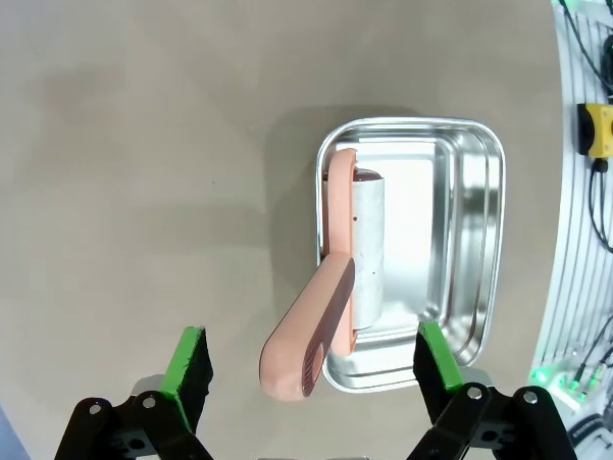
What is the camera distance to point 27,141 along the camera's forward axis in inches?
8.83

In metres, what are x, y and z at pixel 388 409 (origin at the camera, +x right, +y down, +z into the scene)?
(0.079, 0.173, 0.323)

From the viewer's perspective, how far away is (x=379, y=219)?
0.23 meters

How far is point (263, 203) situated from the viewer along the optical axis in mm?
261

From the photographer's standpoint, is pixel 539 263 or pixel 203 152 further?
pixel 539 263

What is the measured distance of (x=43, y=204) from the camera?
0.779 ft

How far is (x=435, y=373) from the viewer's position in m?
0.11

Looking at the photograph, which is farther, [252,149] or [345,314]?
[252,149]

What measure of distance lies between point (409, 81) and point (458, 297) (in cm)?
17.3

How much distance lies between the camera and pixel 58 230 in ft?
0.80

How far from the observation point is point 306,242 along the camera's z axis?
0.891ft

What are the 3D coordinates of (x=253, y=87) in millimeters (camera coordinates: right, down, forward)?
(-36, -98, 241)

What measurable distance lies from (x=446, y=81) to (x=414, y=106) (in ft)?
0.12

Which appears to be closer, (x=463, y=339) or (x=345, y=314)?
(x=345, y=314)

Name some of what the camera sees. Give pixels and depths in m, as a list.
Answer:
- pink handle (307, 333): 0.131 m

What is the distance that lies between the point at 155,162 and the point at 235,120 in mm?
64

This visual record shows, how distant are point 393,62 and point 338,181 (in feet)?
0.37

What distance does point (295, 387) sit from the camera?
0.12 meters
